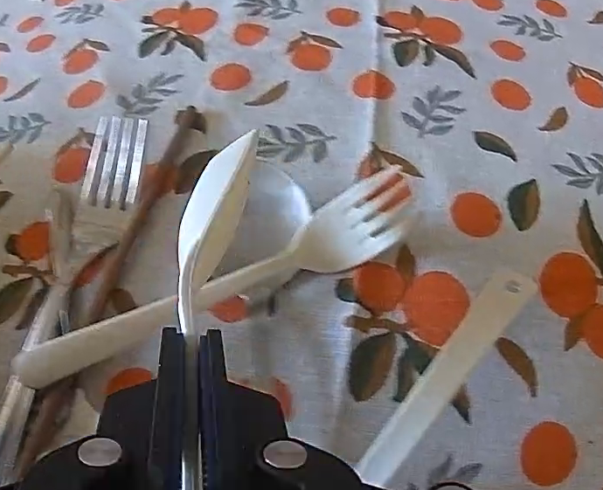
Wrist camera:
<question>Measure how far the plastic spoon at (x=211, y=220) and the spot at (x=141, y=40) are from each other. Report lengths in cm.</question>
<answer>18.7 cm</answer>
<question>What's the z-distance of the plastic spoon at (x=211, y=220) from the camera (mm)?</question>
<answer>142 mm</answer>
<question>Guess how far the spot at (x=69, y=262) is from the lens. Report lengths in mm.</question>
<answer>197 mm</answer>
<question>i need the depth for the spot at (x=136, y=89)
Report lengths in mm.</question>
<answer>254 mm</answer>
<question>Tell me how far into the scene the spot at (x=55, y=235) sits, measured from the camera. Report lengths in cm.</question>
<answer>20.5 cm</answer>
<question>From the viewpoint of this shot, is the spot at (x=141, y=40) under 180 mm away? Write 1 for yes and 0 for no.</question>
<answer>0</answer>
